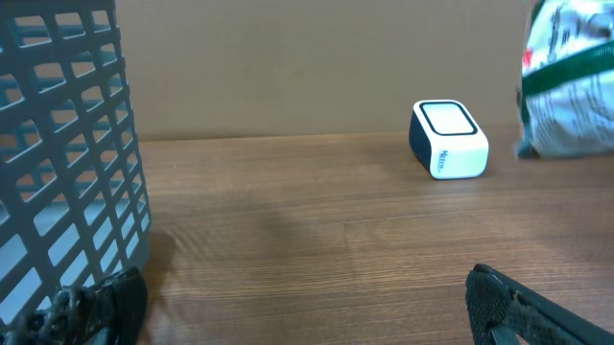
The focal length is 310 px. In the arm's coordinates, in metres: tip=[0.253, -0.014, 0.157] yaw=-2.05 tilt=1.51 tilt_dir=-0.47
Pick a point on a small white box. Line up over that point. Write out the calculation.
Small white box: at (448, 142)
Where the gripper would land: below the picture
Error right in the picture ≈ 0.199 m
Error up in the picture ≈ 0.349 m
Picture right, in the arm's axes = (cos(yaw), sin(yaw)) = (cos(-2.05), sin(-2.05)) = (-0.461, -0.887)
Picture up, in the arm's axes = (-sin(yaw), cos(yaw)) = (0.887, -0.461)
Move = error right × picture right + error up × picture up = 0.199 × (-0.461, -0.887) + 0.349 × (0.887, -0.461) = (0.218, -0.337) m
New position = tip + move = (0.253, -0.014) + (0.218, -0.337) = (0.471, -0.351) m
Length of the move = √(0.218² + (-0.337)²) = 0.401 m
Lined up already (within 0.02 m)? 0.401 ≥ 0.02, so no
